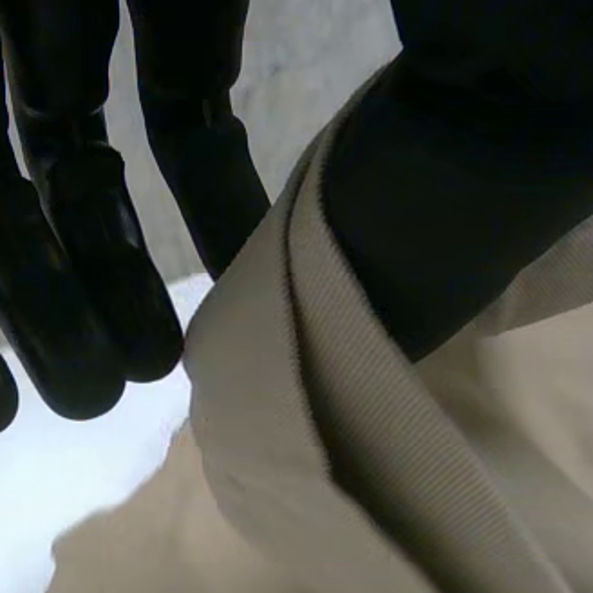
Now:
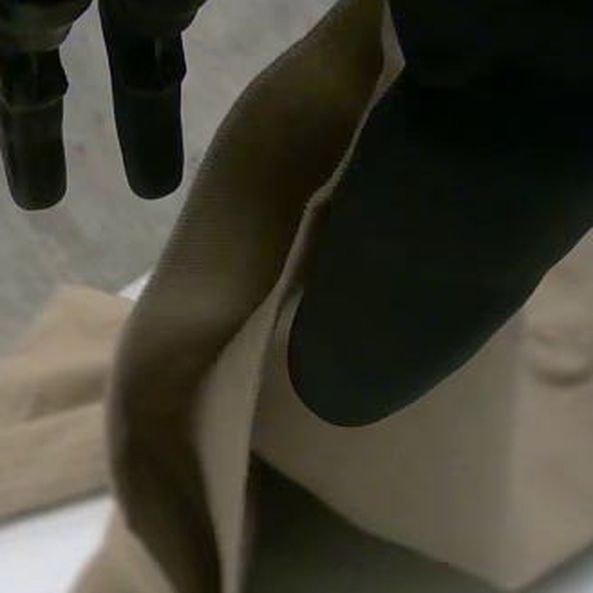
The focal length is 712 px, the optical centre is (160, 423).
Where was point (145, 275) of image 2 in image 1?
hidden
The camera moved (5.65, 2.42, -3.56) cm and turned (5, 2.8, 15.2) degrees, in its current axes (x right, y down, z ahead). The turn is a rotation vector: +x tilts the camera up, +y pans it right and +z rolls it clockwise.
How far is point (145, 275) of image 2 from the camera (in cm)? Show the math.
Match in image 1: hidden, so can't triangulate
Estimated depth ≈ 81.5 cm
